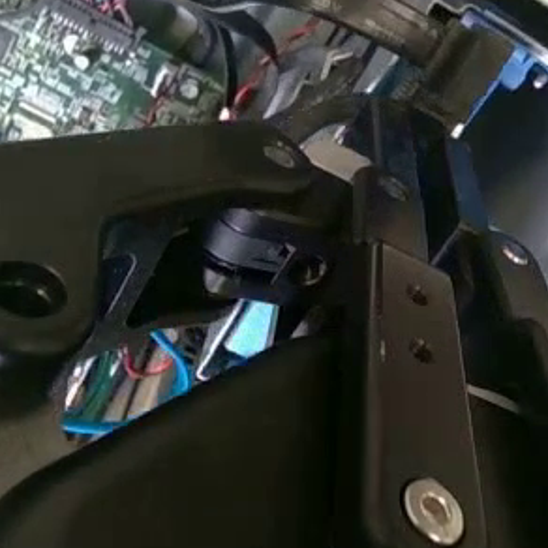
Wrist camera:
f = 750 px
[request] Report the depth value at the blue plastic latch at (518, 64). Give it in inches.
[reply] 6.0
